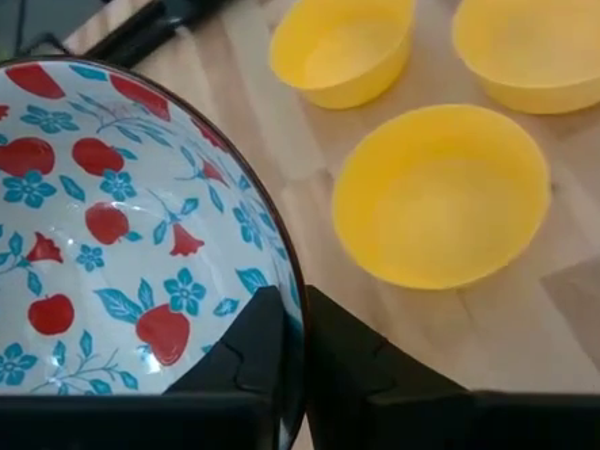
From the camera's point of view, which is nearer: the point at (401, 324) or the point at (347, 388)? Tell me briefly.
Answer:
The point at (347, 388) is closer to the camera.
Checking: how far is the point at (485, 294) from my camera right now (cm)? Tell me briefly.
Answer:
About 27.5 cm.
How far does the point at (187, 241) lie from the point of view of this shot (cm)? Tell me briefly.
Answer:
Roughly 13.6 cm from the viewpoint.
Between the point at (67, 407) and the point at (324, 241), which is at greater depth? Tell me briefly.
Answer:
The point at (324, 241) is the farther one.
Find the real distance, not the image one, between the point at (401, 324) and the point at (314, 233). In cm, please. Tell me briefly.
Answer:
Around 9.5 cm.
For this image, determine the depth of the point at (314, 233). In cm, please. Tell me briefly.
Answer:
Its depth is about 34.2 cm.
Compute the norm of the vector from the point at (324, 241) to the point at (67, 407). In cm, please. Tell me briefly.
Answer:
It's about 30.5 cm.
